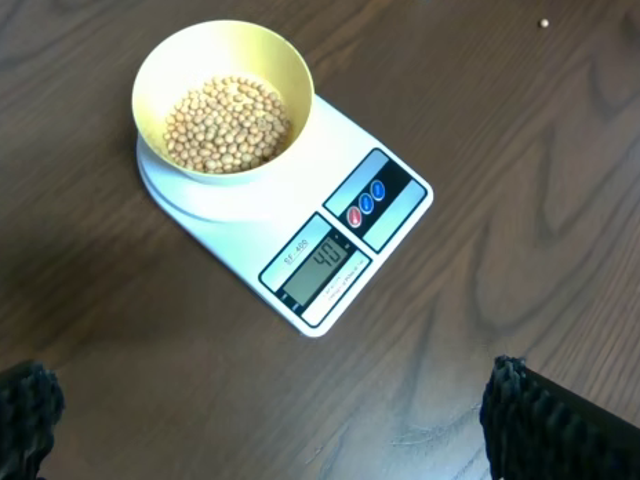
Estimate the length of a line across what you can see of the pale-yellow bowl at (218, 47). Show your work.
Actual span: about 11.6 cm
Edges: (143, 65), (299, 134)
Apparent span = sqrt((299 - 143)^2 + (134 - 65)^2) = 171 px
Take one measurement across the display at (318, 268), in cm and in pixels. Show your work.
Actual span: about 5.3 cm
Edges: (292, 298), (339, 244)
Apparent span = sqrt((339 - 292)^2 + (298 - 244)^2) = 72 px
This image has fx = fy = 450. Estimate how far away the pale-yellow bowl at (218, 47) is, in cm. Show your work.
Depth = focal length * actual span / apparent span = 450 * 11.6 / 171 = 30.5 cm
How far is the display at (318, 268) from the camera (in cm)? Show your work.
Depth = focal length * actual span / apparent span = 450 * 5.3 / 72 = 33.1 cm
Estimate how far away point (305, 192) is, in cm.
33.7
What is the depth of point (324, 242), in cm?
32.9
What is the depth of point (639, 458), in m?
0.059
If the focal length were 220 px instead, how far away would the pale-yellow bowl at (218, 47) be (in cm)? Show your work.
Depth = focal length * actual span / apparent span = 220 * 11.6 / 171 = 14.9 cm
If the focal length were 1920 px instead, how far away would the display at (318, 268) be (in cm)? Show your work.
Depth = focal length * actual span / apparent span = 1920 * 5.3 / 72 = 141.3 cm
